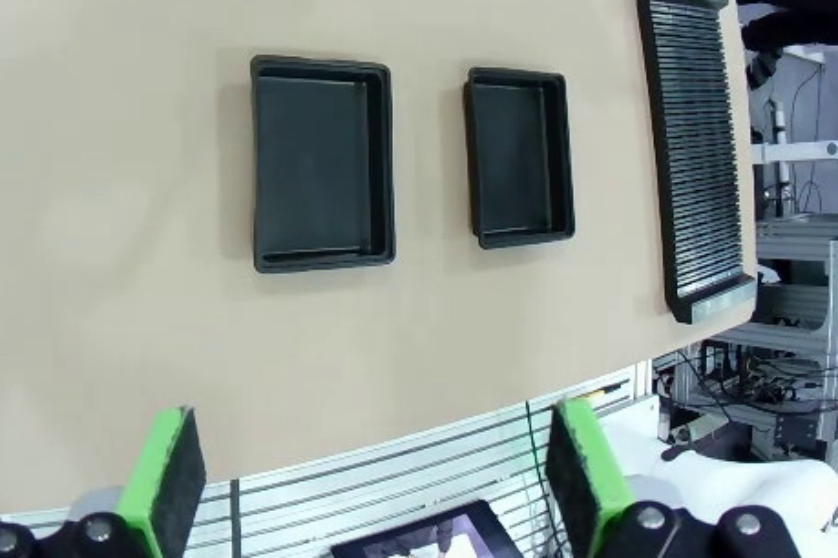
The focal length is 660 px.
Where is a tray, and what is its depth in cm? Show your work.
Position in the image: (324, 212)
Edge pixels: (257, 165), (392, 163)
Span in the image = √((392 − 257)² + (165 − 163)²) = 135 px
Physical span ≈ 12.7 cm
Depth = focal length × physical span ÷ span in the image = 660 × 12.7 ÷ 135 = 62.1 cm
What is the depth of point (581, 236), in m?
0.778
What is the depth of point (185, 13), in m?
0.552
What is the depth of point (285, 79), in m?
0.597
